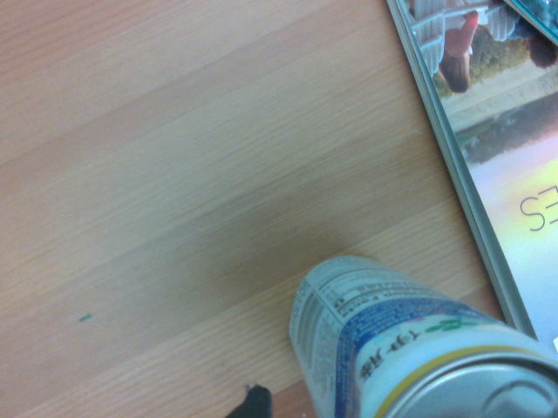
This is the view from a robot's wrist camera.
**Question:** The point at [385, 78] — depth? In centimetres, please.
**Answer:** 22.8 cm

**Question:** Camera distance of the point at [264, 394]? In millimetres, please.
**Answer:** 226 mm

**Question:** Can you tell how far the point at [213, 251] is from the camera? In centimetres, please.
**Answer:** 22.4 cm

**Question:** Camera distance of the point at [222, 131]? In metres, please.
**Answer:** 0.224 m

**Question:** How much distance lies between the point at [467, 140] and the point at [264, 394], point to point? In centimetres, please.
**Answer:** 13.7 cm

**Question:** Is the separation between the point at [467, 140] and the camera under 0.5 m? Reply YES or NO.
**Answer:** YES

